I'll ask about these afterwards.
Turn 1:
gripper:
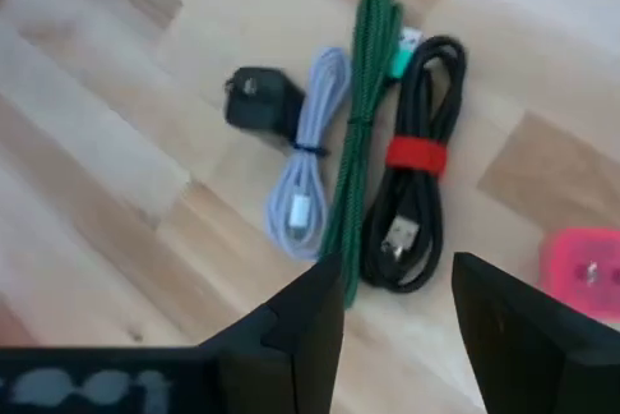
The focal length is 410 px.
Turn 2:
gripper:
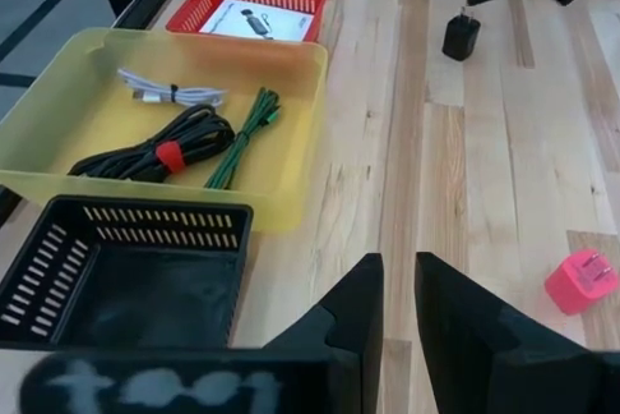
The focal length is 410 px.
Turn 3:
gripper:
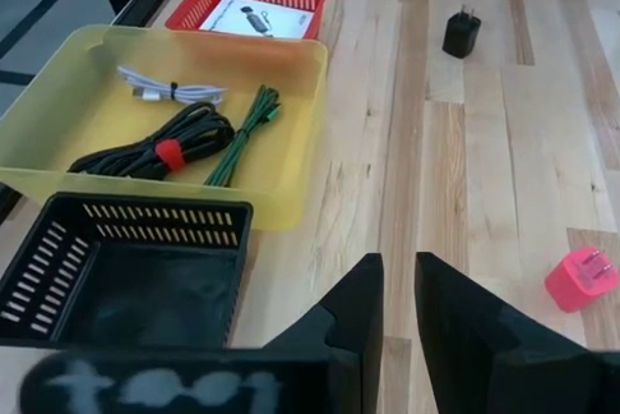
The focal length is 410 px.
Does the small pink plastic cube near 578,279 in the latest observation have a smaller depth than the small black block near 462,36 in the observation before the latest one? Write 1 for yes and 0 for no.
1
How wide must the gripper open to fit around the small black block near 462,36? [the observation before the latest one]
Approximately 36 millimeters.
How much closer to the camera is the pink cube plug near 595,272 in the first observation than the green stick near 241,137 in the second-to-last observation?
238 millimeters.
